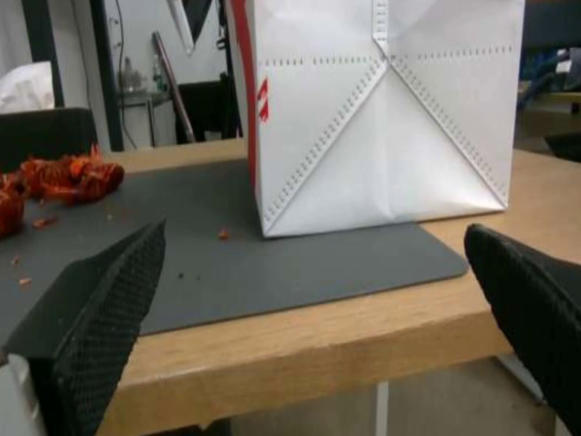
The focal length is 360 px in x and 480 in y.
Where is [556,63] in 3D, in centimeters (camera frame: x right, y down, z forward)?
(78.8, -34.4, 107.7)

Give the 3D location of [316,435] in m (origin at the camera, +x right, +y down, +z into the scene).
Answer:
(0.081, 0.527, 1.168)

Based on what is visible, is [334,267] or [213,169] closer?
[334,267]

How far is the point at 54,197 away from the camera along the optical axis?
1.336 ft

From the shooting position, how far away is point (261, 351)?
0.171 m

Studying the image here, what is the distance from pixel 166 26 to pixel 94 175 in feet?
8.120

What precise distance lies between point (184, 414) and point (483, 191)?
24.9 centimetres

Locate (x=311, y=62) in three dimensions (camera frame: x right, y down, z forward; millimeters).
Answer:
(14, -82, 253)

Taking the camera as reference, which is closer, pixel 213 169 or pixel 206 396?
pixel 206 396

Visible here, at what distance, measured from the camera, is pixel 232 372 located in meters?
0.166

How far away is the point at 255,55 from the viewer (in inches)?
9.82

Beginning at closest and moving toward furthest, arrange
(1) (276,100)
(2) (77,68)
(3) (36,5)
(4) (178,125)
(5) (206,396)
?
(5) (206,396) < (1) (276,100) < (3) (36,5) < (2) (77,68) < (4) (178,125)

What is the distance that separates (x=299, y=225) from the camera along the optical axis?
277mm

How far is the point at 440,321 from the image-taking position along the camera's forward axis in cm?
18.0

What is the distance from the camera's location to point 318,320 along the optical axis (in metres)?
0.188

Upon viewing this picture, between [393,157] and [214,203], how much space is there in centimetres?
18.6

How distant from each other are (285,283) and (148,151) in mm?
619

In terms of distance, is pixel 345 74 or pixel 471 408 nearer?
pixel 345 74

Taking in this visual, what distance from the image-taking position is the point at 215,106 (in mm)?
2712

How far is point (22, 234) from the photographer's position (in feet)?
1.119

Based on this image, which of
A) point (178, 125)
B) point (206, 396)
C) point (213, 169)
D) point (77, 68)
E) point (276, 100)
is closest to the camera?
point (206, 396)

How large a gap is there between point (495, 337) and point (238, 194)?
0.271 meters

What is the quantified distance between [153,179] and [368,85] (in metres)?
0.349
